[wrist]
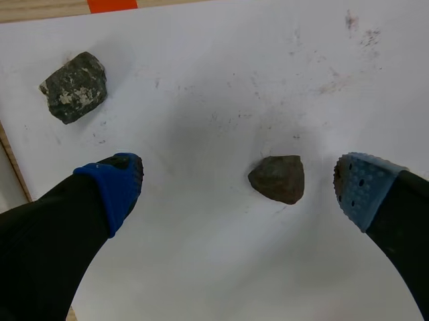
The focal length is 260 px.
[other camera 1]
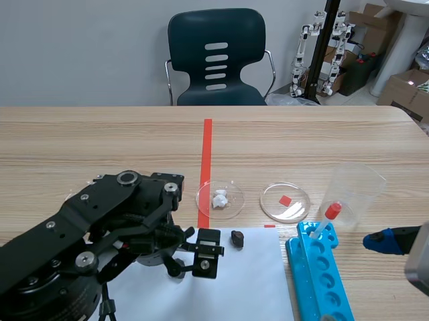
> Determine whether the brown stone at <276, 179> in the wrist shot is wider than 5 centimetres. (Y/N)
N
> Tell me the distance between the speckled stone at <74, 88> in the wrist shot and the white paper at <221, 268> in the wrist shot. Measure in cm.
roughly 12 centimetres
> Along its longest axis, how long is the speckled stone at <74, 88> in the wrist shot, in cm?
roughly 3 centimetres
